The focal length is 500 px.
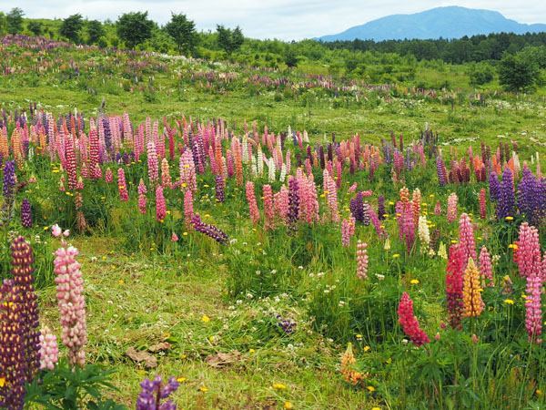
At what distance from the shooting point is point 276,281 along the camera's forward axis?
5.29 meters

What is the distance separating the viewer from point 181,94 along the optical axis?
21.8 meters

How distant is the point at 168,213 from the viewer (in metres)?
6.80

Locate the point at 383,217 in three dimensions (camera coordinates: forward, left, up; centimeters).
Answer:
(819, -183, -20)

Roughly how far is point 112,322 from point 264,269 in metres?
1.63

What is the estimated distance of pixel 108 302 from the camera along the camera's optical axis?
477 centimetres

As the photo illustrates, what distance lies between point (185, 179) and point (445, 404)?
5.37 meters

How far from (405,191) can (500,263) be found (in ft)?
4.64

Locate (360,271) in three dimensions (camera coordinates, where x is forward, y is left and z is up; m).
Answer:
(4.98, -0.88, -0.66)

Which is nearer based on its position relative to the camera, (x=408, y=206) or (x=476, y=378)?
(x=476, y=378)

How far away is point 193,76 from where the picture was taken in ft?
82.3

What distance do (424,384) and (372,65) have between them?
144 ft

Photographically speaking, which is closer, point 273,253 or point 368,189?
point 273,253

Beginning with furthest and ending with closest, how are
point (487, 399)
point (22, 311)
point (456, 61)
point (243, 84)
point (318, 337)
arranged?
point (456, 61), point (243, 84), point (318, 337), point (487, 399), point (22, 311)

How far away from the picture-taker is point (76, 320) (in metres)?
2.88

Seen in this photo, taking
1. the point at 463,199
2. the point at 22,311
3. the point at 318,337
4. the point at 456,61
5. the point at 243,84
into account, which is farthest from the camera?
the point at 456,61

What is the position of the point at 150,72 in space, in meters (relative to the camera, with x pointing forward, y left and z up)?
(25.27, 6.24, 6.75)

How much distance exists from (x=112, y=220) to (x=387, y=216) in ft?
12.9

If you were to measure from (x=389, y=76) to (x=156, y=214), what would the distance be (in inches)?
1142

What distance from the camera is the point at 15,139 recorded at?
9.06 metres

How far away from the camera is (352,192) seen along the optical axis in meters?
9.41

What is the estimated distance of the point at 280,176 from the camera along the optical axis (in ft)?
30.1

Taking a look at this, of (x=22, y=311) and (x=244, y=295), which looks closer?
(x=22, y=311)
